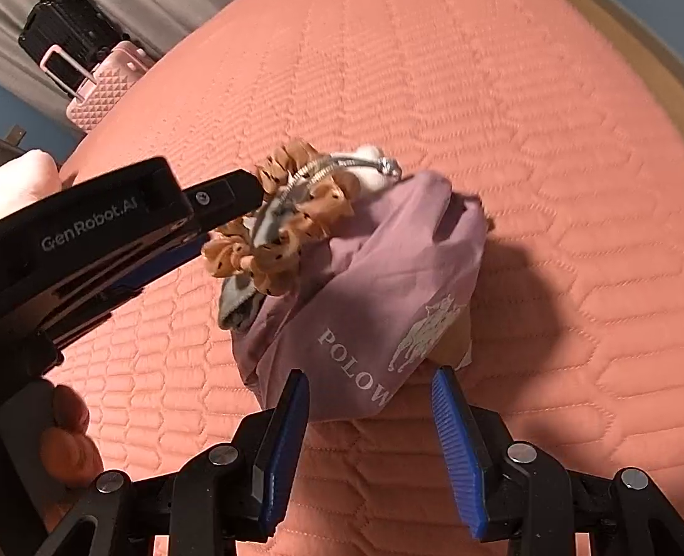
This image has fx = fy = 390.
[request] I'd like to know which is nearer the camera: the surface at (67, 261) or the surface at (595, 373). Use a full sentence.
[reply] Of the two, the surface at (67, 261) and the surface at (595, 373), the one nearest the camera is the surface at (67, 261).
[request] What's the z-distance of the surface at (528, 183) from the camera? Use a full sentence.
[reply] From the lens, the surface at (528, 183) is about 20.1 cm away.
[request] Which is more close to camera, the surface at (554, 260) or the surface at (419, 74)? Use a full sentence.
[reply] Comparing how far the surface at (554, 260) and the surface at (419, 74) are from the camera, the nearer is the surface at (554, 260).
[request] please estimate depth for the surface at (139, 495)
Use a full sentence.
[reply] Measured from the camera, the surface at (139, 495) is 6.7 cm away.
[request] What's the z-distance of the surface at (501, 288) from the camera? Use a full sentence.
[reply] In this image, the depth of the surface at (501, 288) is roughly 18.6 cm.
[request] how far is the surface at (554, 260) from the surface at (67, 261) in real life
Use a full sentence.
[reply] Between the surface at (67, 261) and the surface at (554, 260), the distance is 19.7 cm.
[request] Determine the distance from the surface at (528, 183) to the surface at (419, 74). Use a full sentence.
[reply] Taking depth into account, the surface at (528, 183) and the surface at (419, 74) are 15.4 cm apart.
